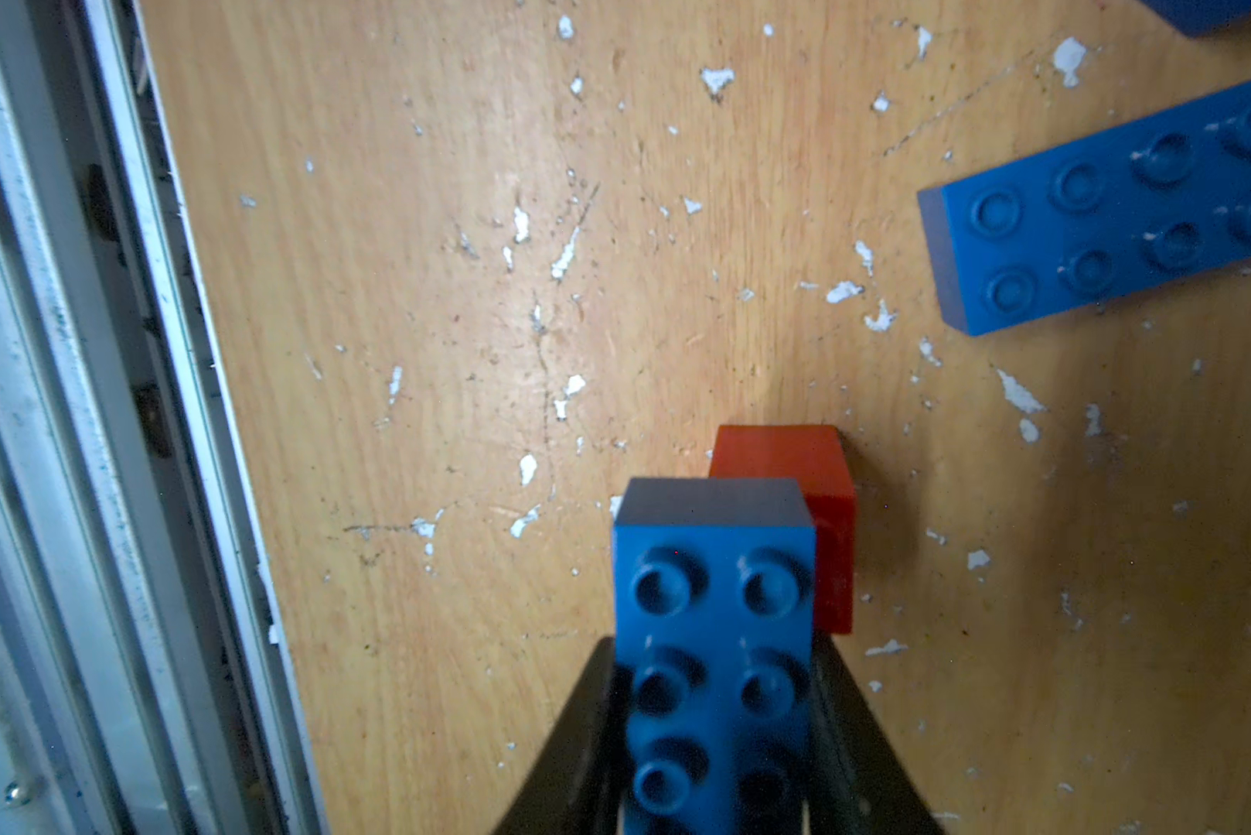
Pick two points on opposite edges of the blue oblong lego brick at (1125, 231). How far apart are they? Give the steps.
Actual span ≈ 3.2 cm
Endpoints: (1096, 133), (1143, 289)
Apparent span = √((1143 − 1096)² + (289 − 133)²) = 163 px
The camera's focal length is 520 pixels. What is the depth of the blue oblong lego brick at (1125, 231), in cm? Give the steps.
Depth = focal length × actual span ÷ apparent span = 520 × 3.2 ÷ 163 = 10.2 cm
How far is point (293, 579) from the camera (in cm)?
17.8
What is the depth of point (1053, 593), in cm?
14.6
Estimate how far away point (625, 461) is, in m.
0.15
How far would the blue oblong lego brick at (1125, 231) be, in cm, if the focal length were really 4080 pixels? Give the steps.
Depth = focal length × actual span ÷ apparent span = 4080 × 3.2 ÷ 163 = 80.1 cm
